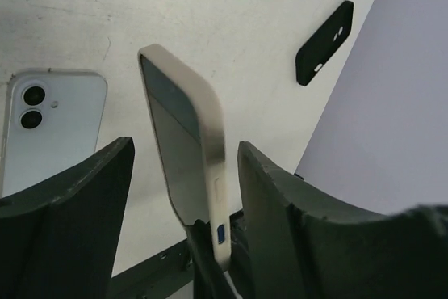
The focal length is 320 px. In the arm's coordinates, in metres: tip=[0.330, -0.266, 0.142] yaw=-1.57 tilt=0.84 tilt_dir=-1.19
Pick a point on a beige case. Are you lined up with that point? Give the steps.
Beige case: at (204, 100)
Spot straight below the gripper: (62, 62)
Offset right in the picture: about 0.009 m
Offset up in the picture: about 0.023 m (measured in the arm's xy plane; from this camera angle, the point appears below the landing spot)
Picture right, in the arm's axes = (cos(yaw), sin(yaw)) = (cos(-1.57), sin(-1.57)) = (0.001, -1.000)
Picture up, in the arm's axes = (-sin(yaw), cos(yaw)) = (1.000, 0.001)
Move = offset right * picture right + offset up * picture up = 0.009 * (0.001, -1.000) + 0.023 * (1.000, 0.001) = (0.023, -0.009) m
Target = tip + move = (0.330, -0.266) + (0.023, -0.009) = (0.353, -0.275) m
Distance to move = sqrt(0.023^2 + (-0.009)^2) = 0.025 m
Lined up (within 0.02 m)? 0.025 >= 0.02, so no
